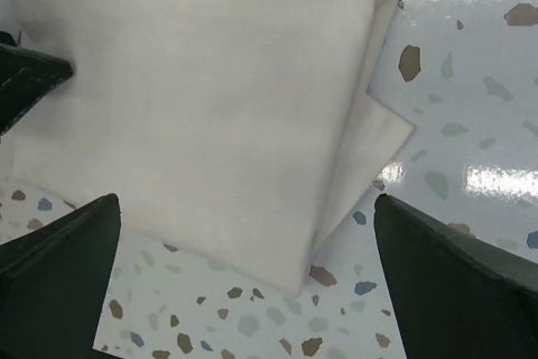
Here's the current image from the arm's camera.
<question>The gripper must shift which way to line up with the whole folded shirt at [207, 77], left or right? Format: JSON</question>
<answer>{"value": "left"}</answer>
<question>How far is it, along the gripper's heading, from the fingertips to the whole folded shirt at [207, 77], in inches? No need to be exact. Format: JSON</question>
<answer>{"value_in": 5}</answer>
